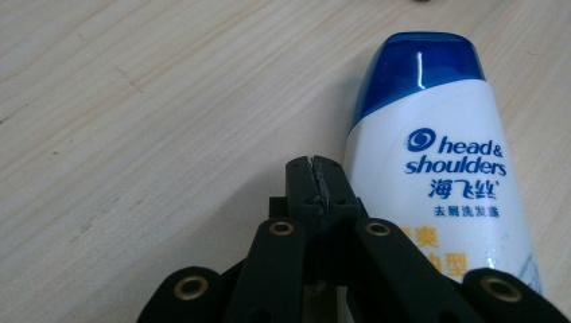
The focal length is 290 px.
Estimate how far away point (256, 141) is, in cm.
12.5
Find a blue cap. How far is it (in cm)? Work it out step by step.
Pixel: (423, 59)
Endpoints: (363, 84), (472, 45)
Apparent size = √((472 − 363)² + (84 − 45)²) = 116 px
Actual size ≈ 4.5 cm
Depth = focal length × actual size ÷ apparent size = 290 × 4.5 ÷ 116 = 11.2 cm
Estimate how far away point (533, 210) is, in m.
0.126
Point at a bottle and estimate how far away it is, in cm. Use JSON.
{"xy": [428, 168], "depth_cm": 10.3}
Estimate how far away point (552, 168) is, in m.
0.134
